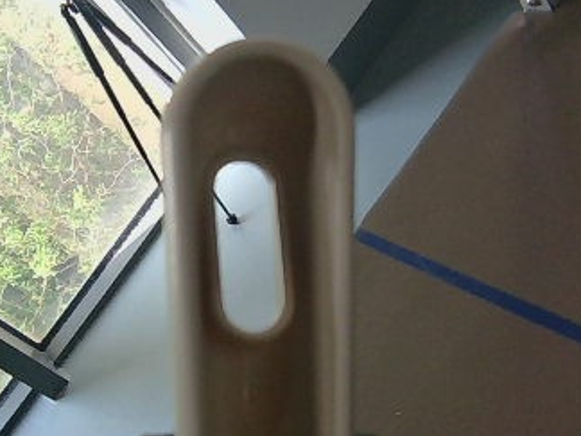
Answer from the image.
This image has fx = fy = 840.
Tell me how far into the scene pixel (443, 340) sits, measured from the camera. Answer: ~53.0 centimetres
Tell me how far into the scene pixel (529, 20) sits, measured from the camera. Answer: ~64.5 centimetres
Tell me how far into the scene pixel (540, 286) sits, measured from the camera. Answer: ~51.4 centimetres
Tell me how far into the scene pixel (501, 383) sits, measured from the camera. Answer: ~49.2 centimetres
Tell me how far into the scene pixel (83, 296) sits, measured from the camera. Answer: ~216.1 centimetres
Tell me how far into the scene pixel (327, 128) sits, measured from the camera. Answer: ~13.5 centimetres
